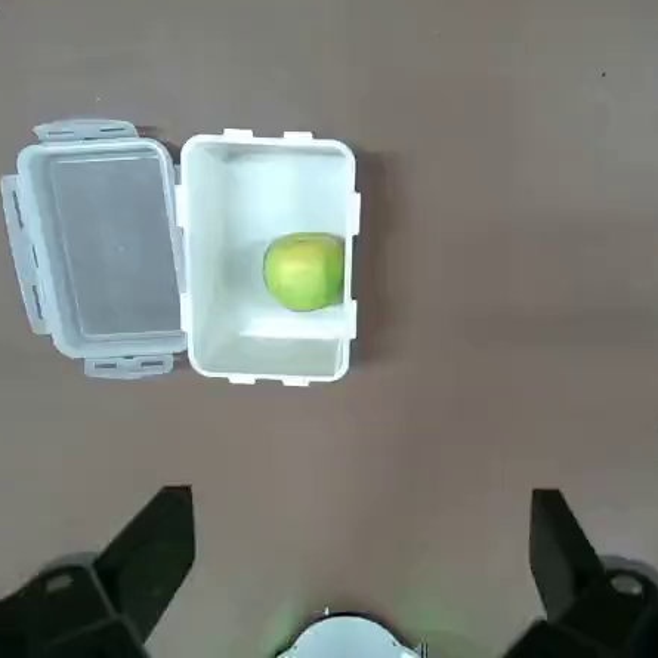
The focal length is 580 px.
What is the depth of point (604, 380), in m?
0.652
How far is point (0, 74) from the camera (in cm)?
56.6
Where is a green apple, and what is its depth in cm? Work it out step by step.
Pixel: (303, 272)
Edges: (263, 272), (343, 272)
Size in the image = 343 − 263 = 80 px
Real size ≈ 7.3 cm
Depth = focal length × real size / size in the image = 580 × 7.3 / 80 = 52.9 cm
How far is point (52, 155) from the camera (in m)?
0.575
